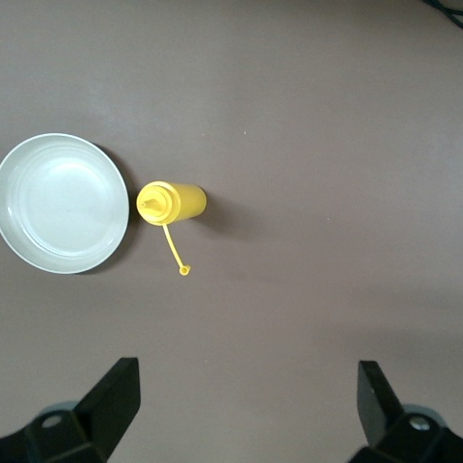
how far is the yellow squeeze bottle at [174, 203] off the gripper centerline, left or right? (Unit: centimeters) 10.1 left
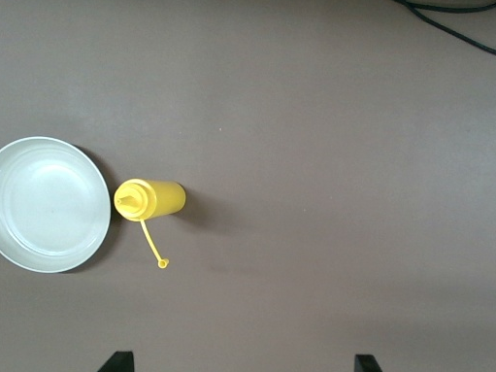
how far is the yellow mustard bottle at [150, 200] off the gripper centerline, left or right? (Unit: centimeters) 12.9 left
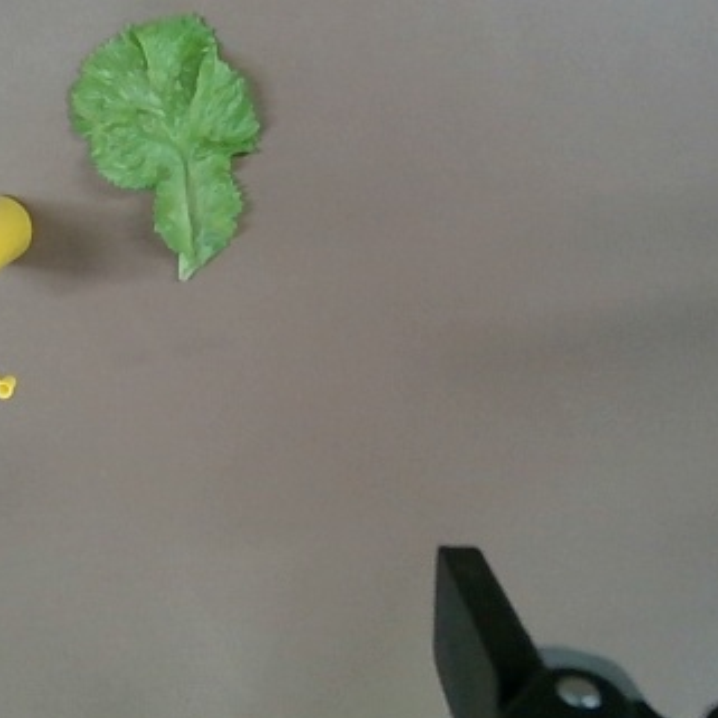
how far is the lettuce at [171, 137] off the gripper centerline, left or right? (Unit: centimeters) 3.5 left
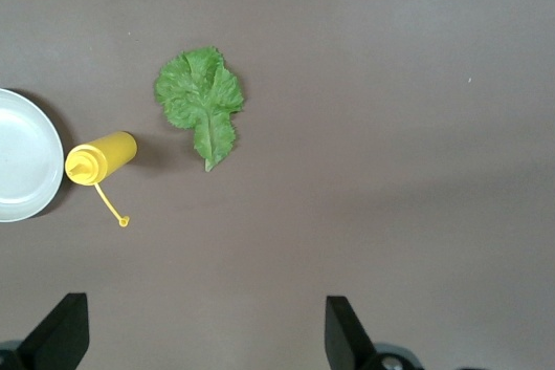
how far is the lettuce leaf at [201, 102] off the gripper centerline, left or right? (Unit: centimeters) 3.5 left
